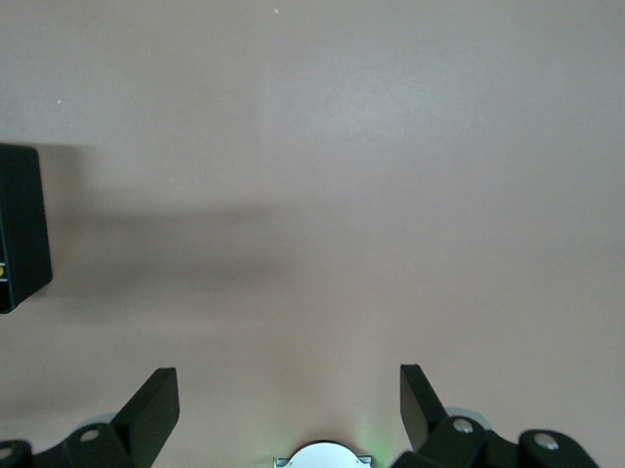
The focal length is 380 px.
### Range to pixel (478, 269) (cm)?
About 64.5 cm

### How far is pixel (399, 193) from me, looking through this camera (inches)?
About 24.1 in

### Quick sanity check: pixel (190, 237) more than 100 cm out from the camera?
No

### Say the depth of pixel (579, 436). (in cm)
About 72.7 cm

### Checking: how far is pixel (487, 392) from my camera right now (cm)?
About 70.0 cm

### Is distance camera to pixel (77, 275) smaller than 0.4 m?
No

